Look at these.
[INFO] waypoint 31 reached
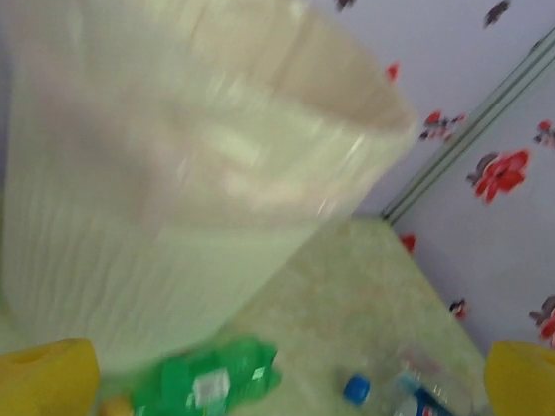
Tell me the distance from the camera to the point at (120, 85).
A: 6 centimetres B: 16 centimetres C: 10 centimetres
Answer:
B
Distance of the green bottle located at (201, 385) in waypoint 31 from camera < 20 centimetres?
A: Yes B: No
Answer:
B
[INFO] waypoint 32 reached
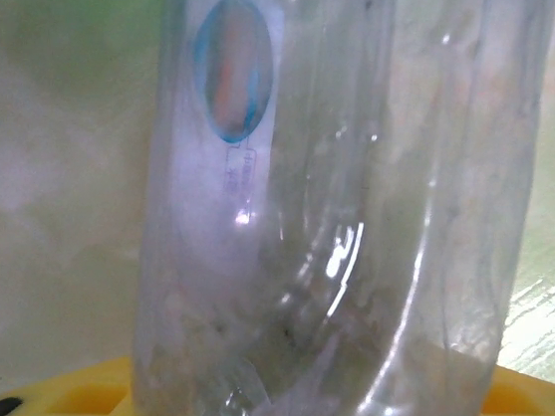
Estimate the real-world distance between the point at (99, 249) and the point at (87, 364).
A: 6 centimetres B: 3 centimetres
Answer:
B
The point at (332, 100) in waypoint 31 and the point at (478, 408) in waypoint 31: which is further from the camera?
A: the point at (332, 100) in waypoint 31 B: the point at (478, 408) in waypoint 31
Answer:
B
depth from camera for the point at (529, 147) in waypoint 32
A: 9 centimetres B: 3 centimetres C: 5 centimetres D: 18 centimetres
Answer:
A
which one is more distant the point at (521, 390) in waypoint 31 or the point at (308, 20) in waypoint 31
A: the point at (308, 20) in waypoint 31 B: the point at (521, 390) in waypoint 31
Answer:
A
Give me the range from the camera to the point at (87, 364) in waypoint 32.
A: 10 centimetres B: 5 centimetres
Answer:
A
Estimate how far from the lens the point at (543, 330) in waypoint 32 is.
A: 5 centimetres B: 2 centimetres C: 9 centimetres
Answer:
C
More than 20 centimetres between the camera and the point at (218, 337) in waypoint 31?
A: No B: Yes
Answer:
B
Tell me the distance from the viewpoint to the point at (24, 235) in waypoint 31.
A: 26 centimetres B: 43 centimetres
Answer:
A
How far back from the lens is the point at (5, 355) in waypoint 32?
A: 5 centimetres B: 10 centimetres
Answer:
B
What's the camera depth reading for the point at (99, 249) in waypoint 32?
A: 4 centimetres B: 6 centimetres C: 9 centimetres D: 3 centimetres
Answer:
C
